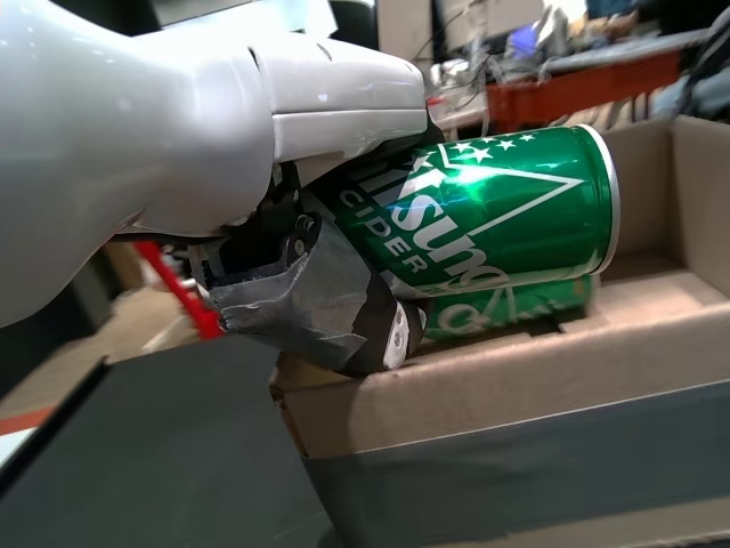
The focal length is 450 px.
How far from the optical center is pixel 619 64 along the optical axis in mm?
1014

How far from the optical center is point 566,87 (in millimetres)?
1033
